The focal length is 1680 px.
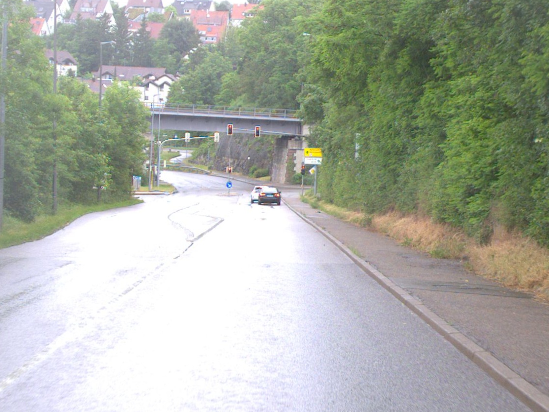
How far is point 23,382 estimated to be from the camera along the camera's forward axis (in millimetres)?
13096

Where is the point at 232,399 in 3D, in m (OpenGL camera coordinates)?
(-0.30, -1.39, -12.18)

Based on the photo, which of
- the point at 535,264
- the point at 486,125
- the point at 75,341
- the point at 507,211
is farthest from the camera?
the point at 486,125

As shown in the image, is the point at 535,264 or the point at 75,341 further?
the point at 535,264

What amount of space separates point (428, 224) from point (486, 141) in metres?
11.2

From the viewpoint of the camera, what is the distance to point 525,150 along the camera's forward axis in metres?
32.1

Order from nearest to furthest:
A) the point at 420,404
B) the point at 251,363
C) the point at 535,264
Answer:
the point at 420,404, the point at 251,363, the point at 535,264

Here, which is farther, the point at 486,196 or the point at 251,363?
the point at 486,196

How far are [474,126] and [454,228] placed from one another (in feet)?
13.0

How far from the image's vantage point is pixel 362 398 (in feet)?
40.4

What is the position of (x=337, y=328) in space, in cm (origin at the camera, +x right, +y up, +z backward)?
(69, -134, -1842)

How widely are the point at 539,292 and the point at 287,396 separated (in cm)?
1384

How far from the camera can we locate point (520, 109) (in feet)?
120

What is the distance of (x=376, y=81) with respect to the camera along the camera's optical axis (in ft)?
248

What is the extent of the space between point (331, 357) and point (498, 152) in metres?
22.3

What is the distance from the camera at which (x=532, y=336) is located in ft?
56.4

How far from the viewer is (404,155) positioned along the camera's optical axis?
63.6 meters

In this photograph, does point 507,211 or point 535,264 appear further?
point 507,211

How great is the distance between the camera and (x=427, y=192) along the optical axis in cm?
5212

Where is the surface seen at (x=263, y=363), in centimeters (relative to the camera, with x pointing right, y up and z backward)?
(-10, -136, -1464)

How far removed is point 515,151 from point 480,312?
15416 mm

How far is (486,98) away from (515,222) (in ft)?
15.9

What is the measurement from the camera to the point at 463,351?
52.5 feet
